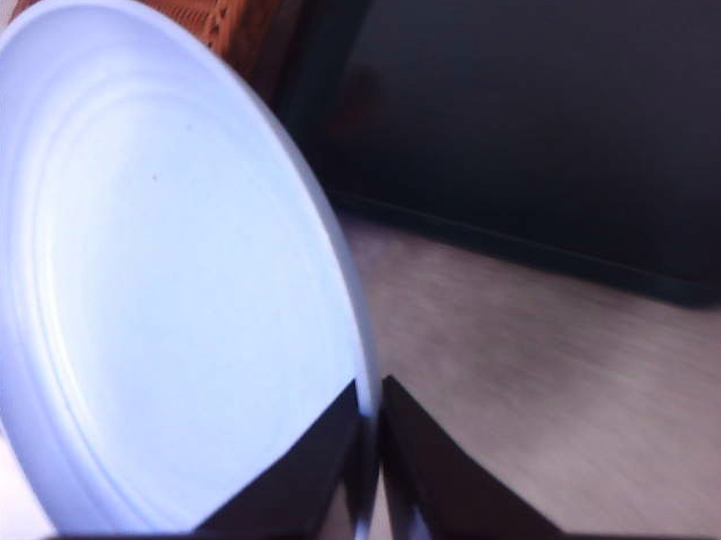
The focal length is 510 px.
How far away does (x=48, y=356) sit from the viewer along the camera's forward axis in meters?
0.215

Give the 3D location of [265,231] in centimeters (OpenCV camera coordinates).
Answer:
(-2.6, -1.1, 14.4)

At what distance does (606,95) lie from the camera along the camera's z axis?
0.794ft

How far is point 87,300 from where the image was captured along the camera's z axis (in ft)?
0.661

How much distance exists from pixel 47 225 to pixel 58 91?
0.187 feet

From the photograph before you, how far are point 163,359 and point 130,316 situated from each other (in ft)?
0.071

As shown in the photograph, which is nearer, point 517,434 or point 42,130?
point 42,130

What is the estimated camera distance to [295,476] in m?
0.078

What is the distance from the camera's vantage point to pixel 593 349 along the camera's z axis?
9.07 inches

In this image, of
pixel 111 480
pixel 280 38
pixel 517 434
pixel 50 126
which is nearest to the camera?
pixel 50 126

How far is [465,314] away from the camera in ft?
0.844

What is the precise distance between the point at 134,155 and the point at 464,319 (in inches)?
6.51

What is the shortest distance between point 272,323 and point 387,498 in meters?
0.062

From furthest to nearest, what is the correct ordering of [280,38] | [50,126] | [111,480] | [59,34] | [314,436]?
[280,38], [111,480], [50,126], [59,34], [314,436]

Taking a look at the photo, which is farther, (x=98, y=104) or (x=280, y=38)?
(x=280, y=38)

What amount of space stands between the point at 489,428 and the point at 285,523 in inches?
7.70

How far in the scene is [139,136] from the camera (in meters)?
0.165

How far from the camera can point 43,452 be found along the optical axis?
210 mm

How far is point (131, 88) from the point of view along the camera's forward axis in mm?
158

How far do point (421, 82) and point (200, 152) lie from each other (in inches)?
6.72

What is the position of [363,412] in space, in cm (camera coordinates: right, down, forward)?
(0.1, 2.8, 10.1)

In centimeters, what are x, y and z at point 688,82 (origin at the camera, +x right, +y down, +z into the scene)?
(14.6, -8.4, 22.7)

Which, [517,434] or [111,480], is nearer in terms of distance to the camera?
[111,480]
